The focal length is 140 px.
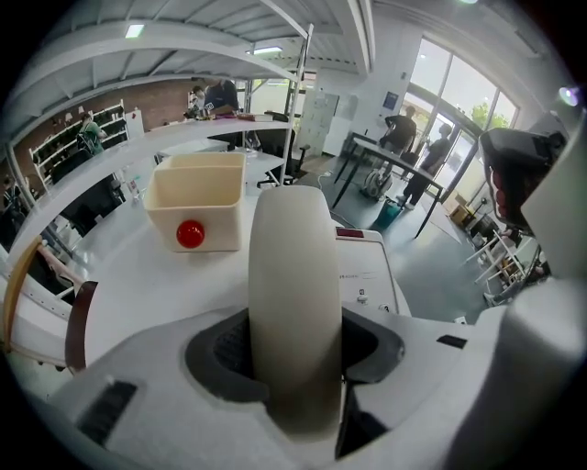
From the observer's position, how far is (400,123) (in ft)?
5.999

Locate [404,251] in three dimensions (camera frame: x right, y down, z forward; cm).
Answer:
(129.9, 20.4, 132.8)

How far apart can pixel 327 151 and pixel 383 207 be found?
3054 mm

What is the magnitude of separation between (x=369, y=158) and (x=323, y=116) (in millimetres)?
1708

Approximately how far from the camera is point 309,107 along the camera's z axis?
3067 mm

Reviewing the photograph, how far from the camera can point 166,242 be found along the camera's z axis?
6.00 inches

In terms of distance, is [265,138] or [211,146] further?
[265,138]

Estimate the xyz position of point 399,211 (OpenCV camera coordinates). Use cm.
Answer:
(117.5, -24.7, 128.2)

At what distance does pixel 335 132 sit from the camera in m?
3.224

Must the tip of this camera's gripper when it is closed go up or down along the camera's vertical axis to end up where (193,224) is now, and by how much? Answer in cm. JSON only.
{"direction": "up", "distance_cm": 6.4}

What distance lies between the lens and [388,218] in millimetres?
1386

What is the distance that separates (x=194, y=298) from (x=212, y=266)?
0.160 feet

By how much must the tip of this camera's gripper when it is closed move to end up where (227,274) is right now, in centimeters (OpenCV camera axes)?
(-9.5, 0.2, 6.4)

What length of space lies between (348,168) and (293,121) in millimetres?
2127

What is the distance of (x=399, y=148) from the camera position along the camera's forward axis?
2.091 meters

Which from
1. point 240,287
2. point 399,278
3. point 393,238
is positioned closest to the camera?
point 240,287

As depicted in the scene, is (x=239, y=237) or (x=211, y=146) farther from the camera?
(x=211, y=146)

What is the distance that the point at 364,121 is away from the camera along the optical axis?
2942 millimetres

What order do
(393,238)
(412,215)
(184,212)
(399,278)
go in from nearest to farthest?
(184,212) < (399,278) < (393,238) < (412,215)

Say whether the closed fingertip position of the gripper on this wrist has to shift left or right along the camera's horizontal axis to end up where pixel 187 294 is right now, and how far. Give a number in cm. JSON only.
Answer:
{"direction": "left", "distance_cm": 14.0}

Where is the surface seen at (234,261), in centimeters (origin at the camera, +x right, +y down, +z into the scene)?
(-8.2, 3.9, 18.9)

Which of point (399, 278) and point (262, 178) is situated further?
point (262, 178)

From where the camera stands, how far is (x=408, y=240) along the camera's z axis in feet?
4.878

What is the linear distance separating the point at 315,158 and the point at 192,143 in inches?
113.03

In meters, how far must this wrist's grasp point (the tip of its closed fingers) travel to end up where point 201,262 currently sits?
0.152

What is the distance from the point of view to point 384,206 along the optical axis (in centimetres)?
138.1

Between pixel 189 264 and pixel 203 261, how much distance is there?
0.82 inches
